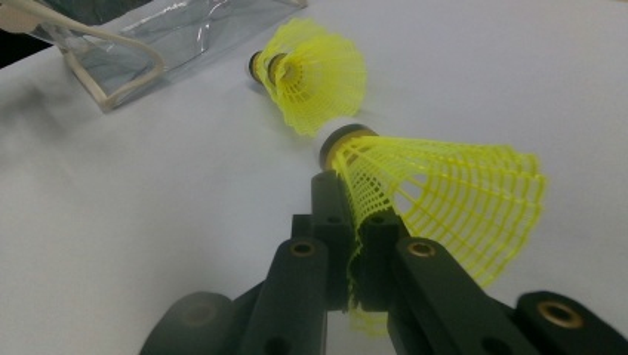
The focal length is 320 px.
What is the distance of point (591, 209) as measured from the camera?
0.150m

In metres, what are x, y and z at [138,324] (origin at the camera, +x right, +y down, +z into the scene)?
(-0.087, 0.074, 0.159)

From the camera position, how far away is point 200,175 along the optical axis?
219 mm

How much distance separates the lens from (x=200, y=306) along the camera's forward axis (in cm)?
5.7

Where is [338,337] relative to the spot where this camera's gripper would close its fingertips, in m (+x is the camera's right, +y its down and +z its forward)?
(0.001, 0.056, 0.011)

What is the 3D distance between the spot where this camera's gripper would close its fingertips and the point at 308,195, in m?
0.078

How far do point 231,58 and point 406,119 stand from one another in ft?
0.646

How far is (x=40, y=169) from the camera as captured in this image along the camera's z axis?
0.264m

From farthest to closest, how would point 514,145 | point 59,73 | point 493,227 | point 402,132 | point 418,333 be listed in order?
point 59,73 > point 402,132 > point 514,145 > point 493,227 > point 418,333

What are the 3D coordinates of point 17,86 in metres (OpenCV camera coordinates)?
(-0.357, -0.109, 0.385)

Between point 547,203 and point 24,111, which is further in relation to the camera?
point 24,111

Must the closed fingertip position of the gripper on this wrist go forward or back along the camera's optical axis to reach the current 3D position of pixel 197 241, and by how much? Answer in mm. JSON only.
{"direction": "forward", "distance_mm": 72}

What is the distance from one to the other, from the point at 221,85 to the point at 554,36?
27.0 cm

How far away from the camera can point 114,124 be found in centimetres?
28.5

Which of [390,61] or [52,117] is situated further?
[52,117]

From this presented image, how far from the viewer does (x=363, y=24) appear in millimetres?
313

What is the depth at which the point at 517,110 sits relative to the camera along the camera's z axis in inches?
7.83

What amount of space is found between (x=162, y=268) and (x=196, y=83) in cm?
19.1

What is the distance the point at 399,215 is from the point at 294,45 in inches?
7.42

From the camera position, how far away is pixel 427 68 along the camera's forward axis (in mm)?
246

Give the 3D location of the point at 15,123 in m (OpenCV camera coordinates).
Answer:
(-0.304, -0.054, 0.325)

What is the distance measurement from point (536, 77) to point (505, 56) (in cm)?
3.1

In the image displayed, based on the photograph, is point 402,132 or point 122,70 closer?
point 402,132

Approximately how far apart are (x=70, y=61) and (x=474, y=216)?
0.459m

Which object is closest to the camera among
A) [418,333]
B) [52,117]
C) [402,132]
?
[418,333]

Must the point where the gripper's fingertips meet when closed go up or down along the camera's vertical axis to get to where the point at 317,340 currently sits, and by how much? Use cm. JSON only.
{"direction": "down", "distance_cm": 1.8}

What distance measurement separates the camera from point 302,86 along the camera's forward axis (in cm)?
24.6
